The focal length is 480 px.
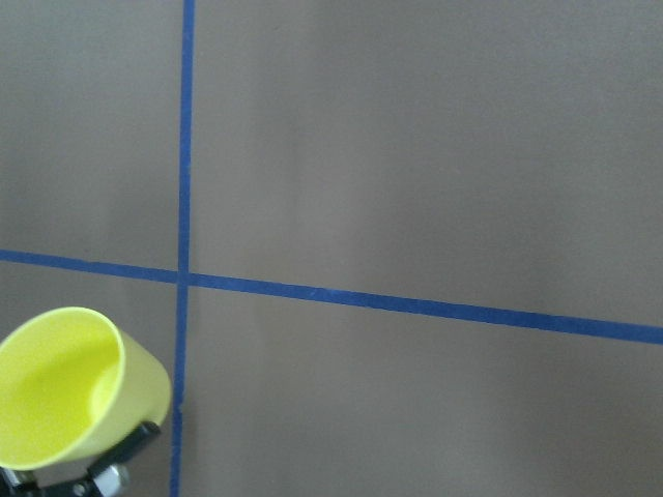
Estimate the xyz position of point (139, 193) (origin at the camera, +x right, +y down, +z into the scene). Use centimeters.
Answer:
(-15.6, -4.3, 38.6)

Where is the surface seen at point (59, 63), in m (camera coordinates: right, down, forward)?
(-0.235, -0.158, 0.410)

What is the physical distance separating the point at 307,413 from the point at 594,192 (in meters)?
0.237

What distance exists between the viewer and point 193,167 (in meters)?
0.369

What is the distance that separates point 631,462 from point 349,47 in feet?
1.021

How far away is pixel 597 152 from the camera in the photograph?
0.909ft

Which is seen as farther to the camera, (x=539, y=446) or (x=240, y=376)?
(x=240, y=376)

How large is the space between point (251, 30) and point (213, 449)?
0.318m

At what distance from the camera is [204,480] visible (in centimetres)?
37.4

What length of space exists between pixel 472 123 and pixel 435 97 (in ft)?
0.096

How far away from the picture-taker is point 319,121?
333mm

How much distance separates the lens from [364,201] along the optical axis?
1.064 ft

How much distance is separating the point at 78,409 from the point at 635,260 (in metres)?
0.340

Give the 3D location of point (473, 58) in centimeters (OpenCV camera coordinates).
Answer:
(8.9, -11.8, 29.8)

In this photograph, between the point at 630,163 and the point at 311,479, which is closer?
the point at 630,163

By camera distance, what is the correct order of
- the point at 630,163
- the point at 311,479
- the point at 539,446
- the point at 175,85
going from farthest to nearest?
1. the point at 175,85
2. the point at 311,479
3. the point at 539,446
4. the point at 630,163

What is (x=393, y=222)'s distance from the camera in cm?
31.8

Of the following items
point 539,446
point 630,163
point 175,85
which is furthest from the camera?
point 175,85

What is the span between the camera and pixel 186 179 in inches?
14.59

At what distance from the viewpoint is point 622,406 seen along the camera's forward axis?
0.909 ft

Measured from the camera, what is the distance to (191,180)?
1.213 ft

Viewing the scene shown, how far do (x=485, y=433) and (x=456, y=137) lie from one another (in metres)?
0.189

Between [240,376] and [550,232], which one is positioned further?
[240,376]
